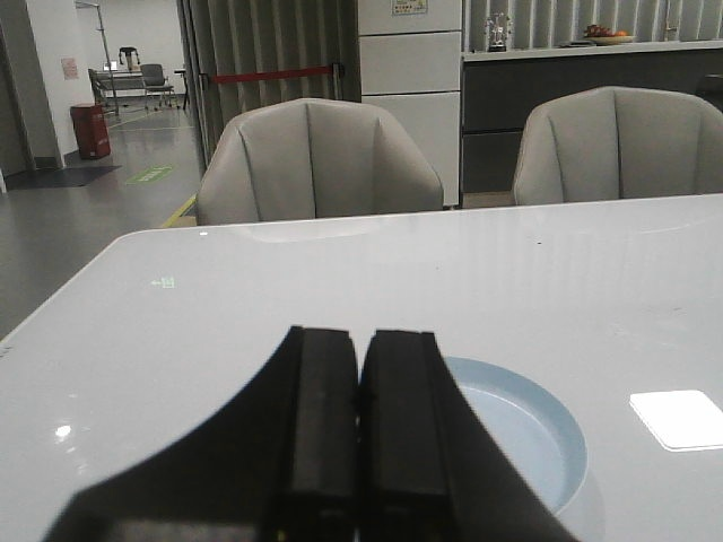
Query: From this vantage point, how far off is the plate @ <532, 435>? Use centimetres.
Result: Approx. 39.4 centimetres.
Query: Estimate the true distance between pixel <512, 247> and the plate @ <532, 435>. Use centimetres.
Result: Approx. 38.4 centimetres.
Query: How much farther into the scene does pixel <146, 392> lie than pixel <548, 486>? Use centimetres.
Result: Approx. 12.2 centimetres.
Query: Of pixel <417, 495> and pixel <354, 230>, which has the smaller depth?
Result: Pixel <417, 495>.
Query: Does pixel <512, 247> appear deeper in the image than pixel <607, 347>? Answer yes or no.
Result: Yes.
Query: How far away does pixel <601, 193> sit from the point where this was shot? Use centimetres.
Result: Approx. 110.0 centimetres.
Query: Please determine how far apart pixel <146, 392> and pixel <601, 193> are. Use centimetres.
Result: Approx. 93.6 centimetres.
